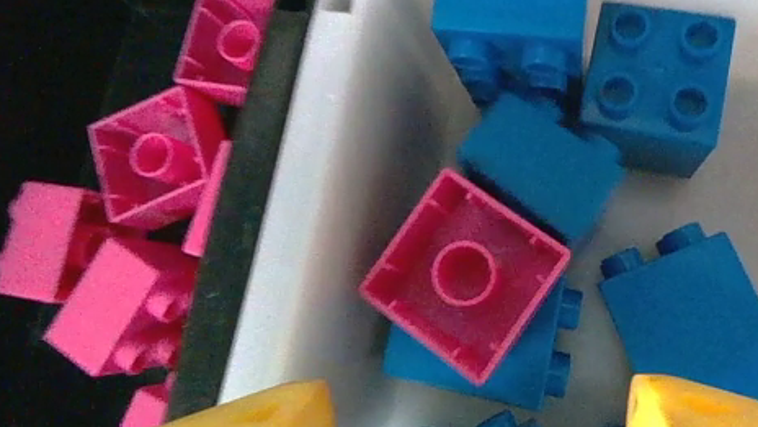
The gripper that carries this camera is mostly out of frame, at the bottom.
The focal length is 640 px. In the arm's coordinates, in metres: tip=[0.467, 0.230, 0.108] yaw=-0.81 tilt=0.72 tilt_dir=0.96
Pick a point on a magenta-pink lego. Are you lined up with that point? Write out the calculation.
Magenta-pink lego: pixel (466, 272)
Spot straight below the gripper: (519, 386)
Offset right in the image ≈ -0.008 m
Offset up in the image ≈ 0.024 m
Image right, in the arm's axes = (cos(yaw), sin(yaw)) = (cos(-0.81), sin(-0.81)) = (0.689, -0.724)
Image up, in the arm's axes = (-sin(yaw), cos(yaw)) = (0.724, 0.689)
Move = offset right × image right + offset up × image up = -0.008 × (0.689, -0.724) + 0.024 × (0.724, 0.689) = (0.012, 0.022) m
Goal = tip + move = (0.467, 0.230) + (0.012, 0.022) = (0.479, 0.252) m
Length of the move = √(0.012² + 0.022²) = 0.025 m
Lined up (within 0.02 m)? 0.025 ≥ 0.02, so no
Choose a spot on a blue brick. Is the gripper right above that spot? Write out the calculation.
Blue brick: pixel (659, 67)
Spot straight below the gripper: (519, 386)
Offset right in the image ≈ 0.035 m
Offset up in the image ≈ 0.069 m
Image right, in the arm's axes = (cos(yaw), sin(yaw)) = (cos(-0.81), sin(-0.81)) = (0.689, -0.724)
Image up, in the arm's axes = (-sin(yaw), cos(yaw)) = (0.724, 0.689)
Move = offset right × image right + offset up × image up = 0.035 × (0.689, -0.724) + 0.069 × (0.724, 0.689) = (0.074, 0.022) m
Goal = tip + move = (0.467, 0.230) + (0.074, 0.022) = (0.541, 0.252) m
Length of the move = √(0.074² + 0.022²) = 0.077 m
Lined up (within 0.02 m)? 0.077 ≥ 0.02, so no
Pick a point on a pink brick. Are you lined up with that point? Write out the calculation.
Pink brick: pixel (118, 326)
Spot straight below the gripper: (519, 386)
Offset right in the image ≈ -0.105 m
Offset up in the image ≈ 0.016 m
Image right, in the arm's axes = (cos(yaw), sin(yaw)) = (cos(-0.81), sin(-0.81)) = (0.689, -0.724)
Image up, in the arm's axes = (-sin(yaw), cos(yaw)) = (0.724, 0.689)
Move = offset right × image right + offset up × image up = -0.105 × (0.689, -0.724) + 0.016 × (0.724, 0.689) = (-0.061, 0.087) m
Goal = tip + move = (0.467, 0.230) + (-0.061, 0.087) = (0.406, 0.317) m
Length of the move = √((-0.061)² + 0.087²) = 0.106 m
Lined up (within 0.02 m)? 0.106 ≥ 0.02, so no
